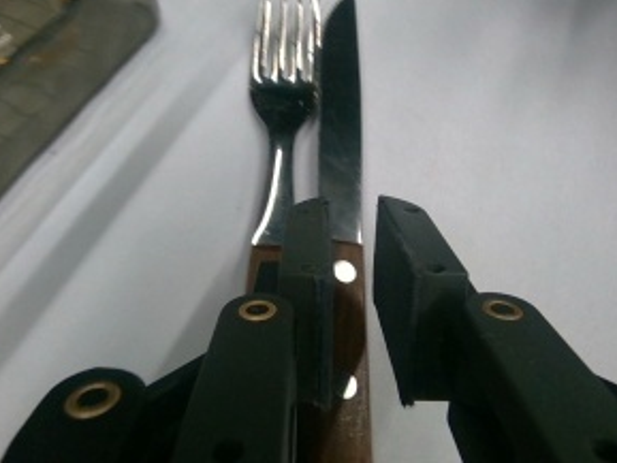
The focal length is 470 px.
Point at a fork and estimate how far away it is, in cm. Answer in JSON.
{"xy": [289, 30], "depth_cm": 17.2}
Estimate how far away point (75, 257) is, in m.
0.13
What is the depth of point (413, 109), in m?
0.16
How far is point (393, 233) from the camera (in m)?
0.09
